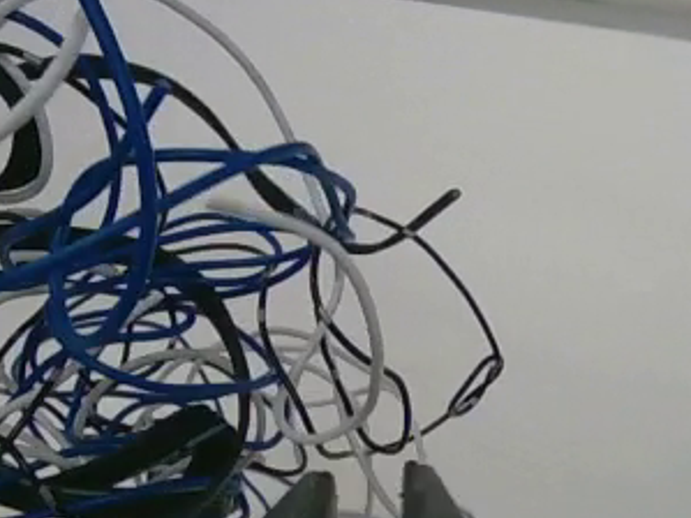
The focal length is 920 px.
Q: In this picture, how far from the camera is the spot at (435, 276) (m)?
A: 0.433 m.
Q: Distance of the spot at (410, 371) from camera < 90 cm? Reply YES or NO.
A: YES.
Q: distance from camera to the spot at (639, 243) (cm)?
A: 40.2 cm.
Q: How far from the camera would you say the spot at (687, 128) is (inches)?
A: 17.2 in.
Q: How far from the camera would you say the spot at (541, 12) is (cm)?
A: 54.4 cm.
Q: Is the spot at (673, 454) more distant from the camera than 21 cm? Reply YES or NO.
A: YES.
